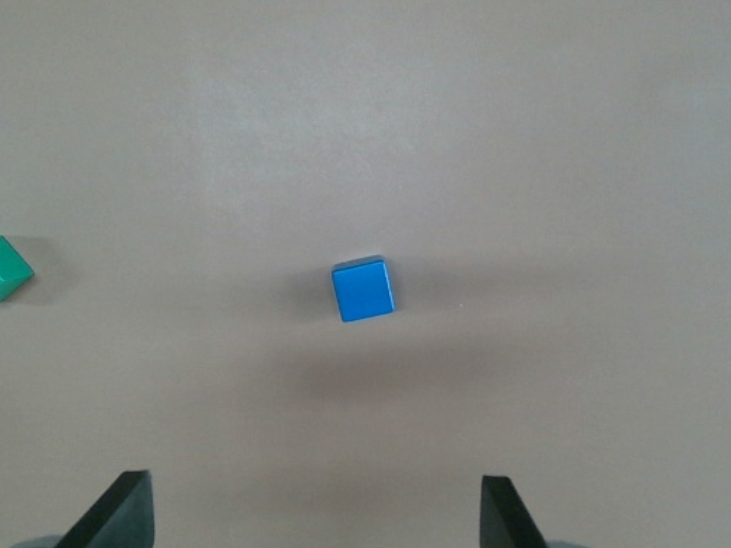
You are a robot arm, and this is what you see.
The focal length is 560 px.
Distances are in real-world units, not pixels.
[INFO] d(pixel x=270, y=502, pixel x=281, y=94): 42.0 centimetres
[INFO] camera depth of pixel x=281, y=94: 52.7 centimetres
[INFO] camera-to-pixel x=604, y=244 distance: 55.6 centimetres
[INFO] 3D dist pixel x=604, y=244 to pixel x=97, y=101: 51.0 centimetres
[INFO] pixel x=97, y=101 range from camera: 52.4 centimetres
